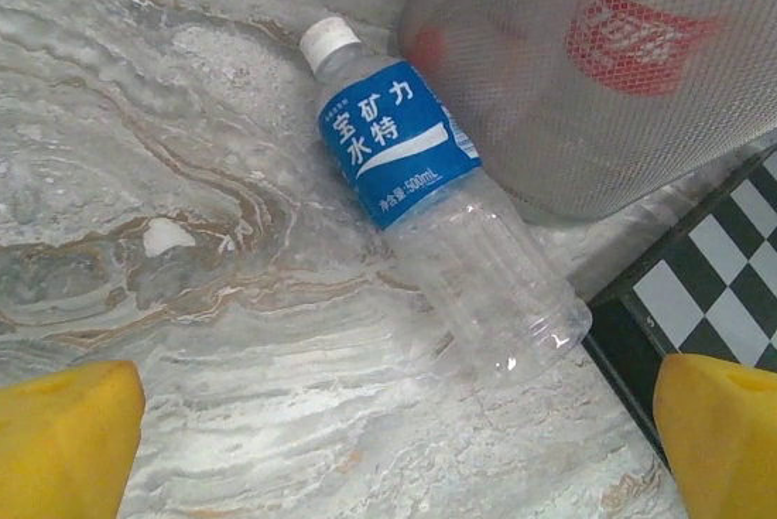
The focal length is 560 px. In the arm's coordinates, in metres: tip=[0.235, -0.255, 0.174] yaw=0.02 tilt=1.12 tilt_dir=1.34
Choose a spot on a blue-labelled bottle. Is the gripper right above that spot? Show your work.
Blue-labelled bottle: at (458, 236)
Going straight down, the gripper lands at: (207, 484)
Error right in the picture ≈ 0.089 m
Error up in the picture ≈ 0.105 m
Picture right, in the arm's axes = (cos(yaw), sin(yaw)) = (cos(0.02), sin(0.02)) = (1.000, 0.020)
Picture up, in the arm's axes = (-sin(yaw), cos(yaw)) = (-0.020, 1.000)
Move = error right × picture right + error up × picture up = 0.089 × (1.000, 0.020) + 0.105 × (-0.020, 1.000) = (0.087, 0.107) m
New position = tip + move = (0.235, -0.255) + (0.087, 0.107) = (0.322, -0.148) m
Length of the move = √(0.087² + 0.107²) = 0.138 m
Lined up (within 0.02 m)? 0.138 ≥ 0.02, so no
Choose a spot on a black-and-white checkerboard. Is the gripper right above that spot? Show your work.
Black-and-white checkerboard: at (738, 292)
Going straight down, the gripper lands at: (207, 484)
Error right in the picture ≈ 0.303 m
Error up in the picture ≈ 0.119 m
Picture right, in the arm's axes = (cos(yaw), sin(yaw)) = (cos(0.02), sin(0.02)) = (1.000, 0.020)
Picture up, in the arm's axes = (-sin(yaw), cos(yaw)) = (-0.020, 1.000)
Move = error right × picture right + error up × picture up = 0.303 × (1.000, 0.020) + 0.119 × (-0.020, 1.000) = (0.301, 0.125) m
New position = tip + move = (0.235, -0.255) + (0.301, 0.125) = (0.536, -0.130) m
Length of the move = √(0.301² + 0.125²) = 0.326 m
Lined up (within 0.02 m)? 0.326 ≥ 0.02, so no
